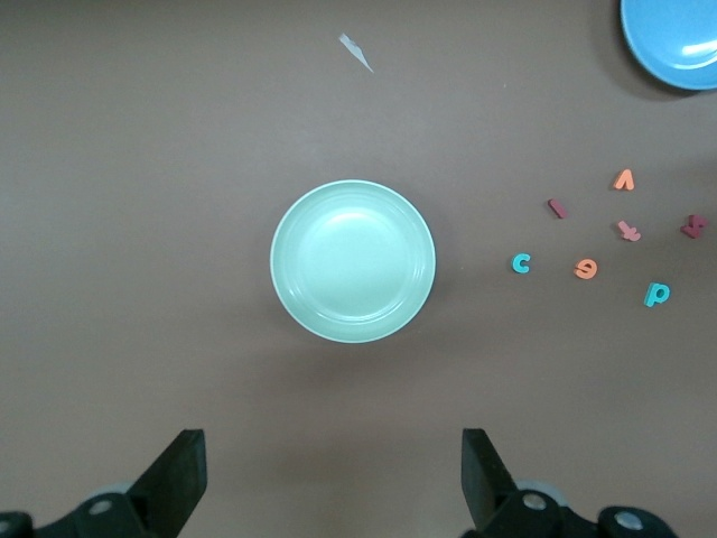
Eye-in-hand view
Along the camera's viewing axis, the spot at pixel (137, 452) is 23.0 inches out.
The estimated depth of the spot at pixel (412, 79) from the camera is 20.3 inches.
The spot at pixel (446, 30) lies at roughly 20.0 inches from the camera.
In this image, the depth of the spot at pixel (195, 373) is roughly 22.3 inches.
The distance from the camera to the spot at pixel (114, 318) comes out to 21.8 inches.
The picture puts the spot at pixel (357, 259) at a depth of 21.3 inches.
